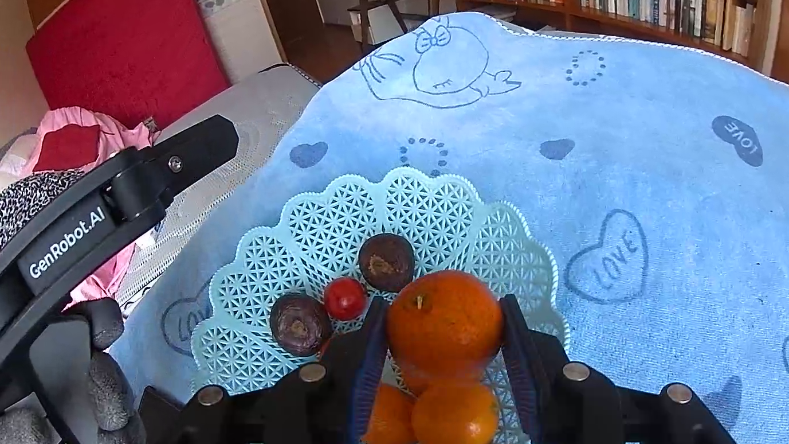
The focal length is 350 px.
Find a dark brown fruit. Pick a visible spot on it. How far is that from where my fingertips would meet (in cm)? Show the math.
Where the fingertips would meet: at (446, 312), depth: about 12.9 cm
Dark brown fruit: at (384, 257), depth: about 22.5 cm
Forward = object depth - fingertip depth = 22.5 - 12.9 = 9.6 cm
Right of the fingertips: about -3.9 cm
Down from the fingertips: about -0.9 cm
Straight-line distance = sqrt(forward^2 + right^2 + down^2) = sqrt(9.6^2 + (-3.9)^2 + (-0.9)^2) = 10.4 cm
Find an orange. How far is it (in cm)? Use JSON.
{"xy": [454, 417], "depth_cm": 13.0}
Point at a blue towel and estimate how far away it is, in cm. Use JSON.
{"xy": [719, 218], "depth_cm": 21.8}
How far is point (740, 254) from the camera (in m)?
0.19
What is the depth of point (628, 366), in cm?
17.1
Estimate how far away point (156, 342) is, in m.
0.20
